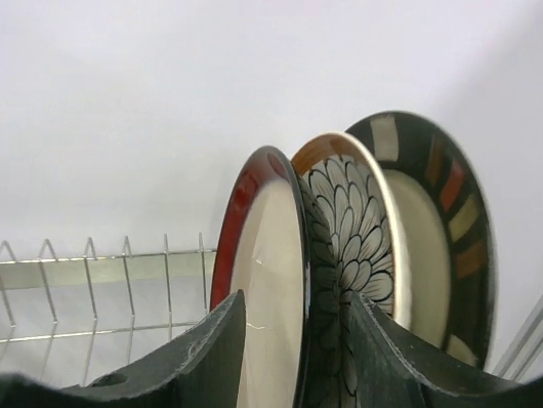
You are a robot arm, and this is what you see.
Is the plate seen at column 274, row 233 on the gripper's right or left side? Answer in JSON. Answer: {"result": "left"}
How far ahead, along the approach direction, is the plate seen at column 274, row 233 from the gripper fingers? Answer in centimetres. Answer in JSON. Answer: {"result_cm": 9.6}
